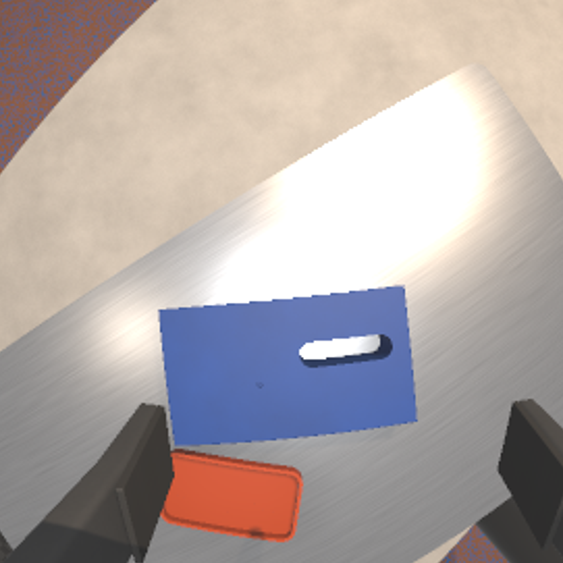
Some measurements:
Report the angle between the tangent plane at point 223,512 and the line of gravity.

90 deg.

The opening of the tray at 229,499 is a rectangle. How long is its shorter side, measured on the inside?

6.2 cm.

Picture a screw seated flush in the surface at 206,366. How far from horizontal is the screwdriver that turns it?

90 deg.

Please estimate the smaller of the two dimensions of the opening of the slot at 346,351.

1.8 cm.

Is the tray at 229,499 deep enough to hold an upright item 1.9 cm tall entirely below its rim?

No.

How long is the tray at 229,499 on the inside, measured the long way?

10.9 cm.

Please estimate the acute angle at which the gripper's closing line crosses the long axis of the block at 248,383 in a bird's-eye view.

6 deg.

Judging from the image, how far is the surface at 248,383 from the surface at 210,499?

12.5 cm.

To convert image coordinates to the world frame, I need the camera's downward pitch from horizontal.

87 deg.

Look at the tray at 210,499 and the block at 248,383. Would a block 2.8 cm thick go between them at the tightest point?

No.

